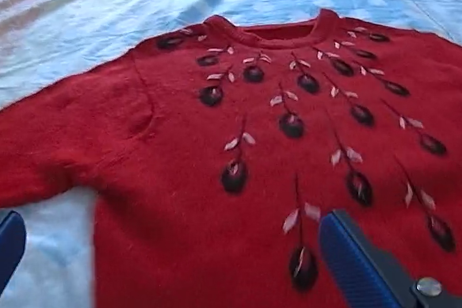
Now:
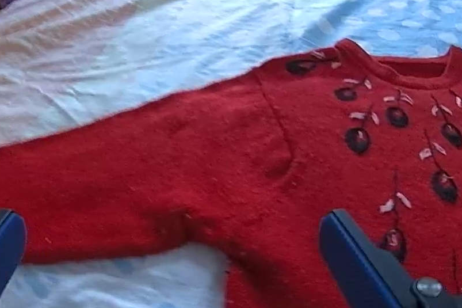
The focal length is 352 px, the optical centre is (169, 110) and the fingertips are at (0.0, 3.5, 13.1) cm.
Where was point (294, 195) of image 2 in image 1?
[150, 142]
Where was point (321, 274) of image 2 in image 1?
[167, 197]
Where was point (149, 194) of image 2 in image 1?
[42, 155]
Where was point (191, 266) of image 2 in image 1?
[72, 203]
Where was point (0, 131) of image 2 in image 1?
out of view
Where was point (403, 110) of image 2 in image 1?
[260, 68]
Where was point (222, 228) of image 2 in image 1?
[92, 170]
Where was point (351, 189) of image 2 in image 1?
[199, 133]
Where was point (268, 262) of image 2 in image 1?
[124, 191]
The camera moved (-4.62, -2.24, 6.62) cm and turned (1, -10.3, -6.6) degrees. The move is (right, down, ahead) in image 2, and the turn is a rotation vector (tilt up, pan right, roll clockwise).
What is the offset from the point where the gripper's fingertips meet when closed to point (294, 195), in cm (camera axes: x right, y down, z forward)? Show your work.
Same point in image 1: (150, 142)
Lens distortion: too large to triangulate
Estimated depth ≈ 20.7 cm
Right of the camera ≈ 7.8 cm
Down from the camera ≈ 5.3 cm
From the fingertips = (right, down, depth) - fingertips = (7.8, 5.3, 20.7) - (0.0, 3.5, 13.1) = (7.8, 1.8, 7.6) cm
Between the fingers? no
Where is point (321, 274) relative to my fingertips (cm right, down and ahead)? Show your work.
Same point in image 1: (167, 197)
Lens distortion: too large to triangulate
Estimated depth ≈ 15.7 cm
Right of the camera ≈ 7.9 cm
Down from the camera ≈ 8.6 cm
From the fingertips = (right, down, depth) - fingertips = (7.9, 8.6, 15.7) - (0.0, 3.5, 13.1) = (7.9, 5.1, 2.6) cm
Between the fingers? no
